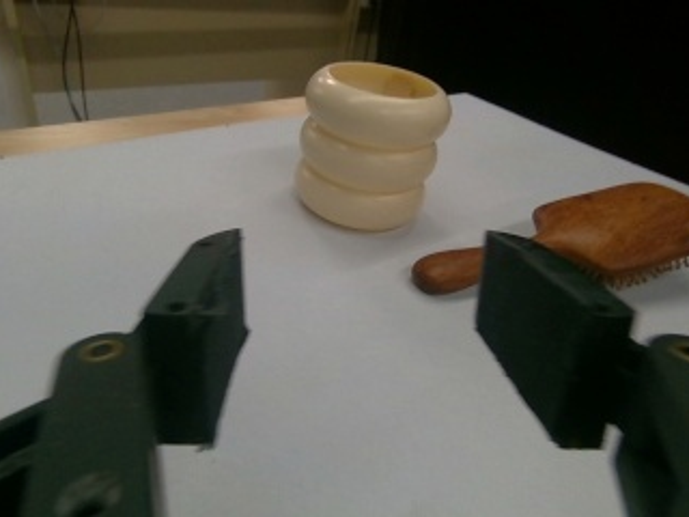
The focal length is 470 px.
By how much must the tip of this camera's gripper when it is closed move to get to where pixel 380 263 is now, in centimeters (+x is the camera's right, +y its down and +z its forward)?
(2.2, -0.4, 21.3)

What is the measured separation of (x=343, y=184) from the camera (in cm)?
33.0

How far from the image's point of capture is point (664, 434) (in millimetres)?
63

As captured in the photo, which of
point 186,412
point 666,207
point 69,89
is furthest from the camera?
point 69,89

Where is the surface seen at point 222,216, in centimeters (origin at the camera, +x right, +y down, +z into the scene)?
(-9.0, -3.1, 33.8)

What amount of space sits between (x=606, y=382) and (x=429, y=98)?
0.880 ft

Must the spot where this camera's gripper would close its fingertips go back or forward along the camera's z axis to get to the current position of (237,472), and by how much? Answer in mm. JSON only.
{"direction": "forward", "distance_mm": 78}

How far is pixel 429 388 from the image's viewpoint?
0.808ft

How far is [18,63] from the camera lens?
1.270m

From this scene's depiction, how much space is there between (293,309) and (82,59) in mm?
1410

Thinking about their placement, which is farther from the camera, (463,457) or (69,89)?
(69,89)

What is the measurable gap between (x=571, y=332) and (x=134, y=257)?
26.9 cm

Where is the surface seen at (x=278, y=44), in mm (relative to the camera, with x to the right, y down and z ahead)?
(-224, -724, 1567)

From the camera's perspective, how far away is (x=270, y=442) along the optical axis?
205 mm

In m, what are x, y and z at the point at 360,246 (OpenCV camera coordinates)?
(0.011, -0.008, 0.338)

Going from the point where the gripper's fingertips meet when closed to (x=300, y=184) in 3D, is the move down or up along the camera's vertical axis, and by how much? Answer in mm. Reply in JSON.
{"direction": "up", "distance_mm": 64}

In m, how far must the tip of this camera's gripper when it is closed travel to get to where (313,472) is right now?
0.120

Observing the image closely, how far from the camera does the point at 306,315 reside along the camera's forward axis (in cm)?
27.3

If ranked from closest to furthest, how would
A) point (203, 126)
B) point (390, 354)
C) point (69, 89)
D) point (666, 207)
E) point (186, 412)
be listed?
point (186, 412) < point (390, 354) < point (666, 207) < point (203, 126) < point (69, 89)

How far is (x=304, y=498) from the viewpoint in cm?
18.9

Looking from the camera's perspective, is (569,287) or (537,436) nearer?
(569,287)

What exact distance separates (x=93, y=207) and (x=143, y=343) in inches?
11.49

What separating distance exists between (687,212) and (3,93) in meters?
2.635

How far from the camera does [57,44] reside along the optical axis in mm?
1261

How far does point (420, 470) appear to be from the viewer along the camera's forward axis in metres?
0.209

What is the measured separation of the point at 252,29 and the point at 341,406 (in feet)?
5.050

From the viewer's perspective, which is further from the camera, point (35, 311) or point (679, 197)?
point (679, 197)
